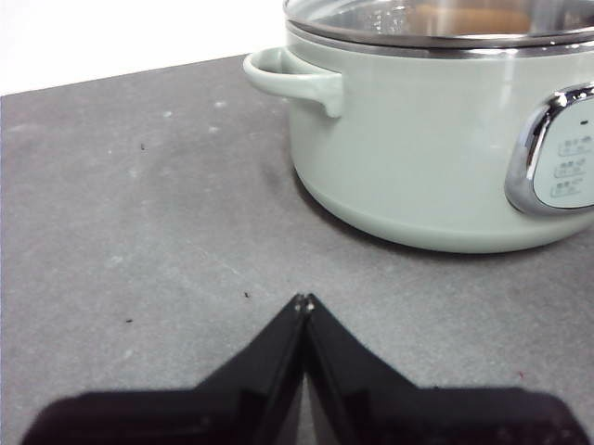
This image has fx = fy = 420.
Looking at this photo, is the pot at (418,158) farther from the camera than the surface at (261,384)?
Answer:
Yes
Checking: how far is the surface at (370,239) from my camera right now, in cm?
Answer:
29.8
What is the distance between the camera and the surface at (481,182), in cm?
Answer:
21.9
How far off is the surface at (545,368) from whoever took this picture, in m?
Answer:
0.211
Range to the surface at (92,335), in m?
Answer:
0.253
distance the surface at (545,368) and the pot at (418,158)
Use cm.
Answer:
12.3
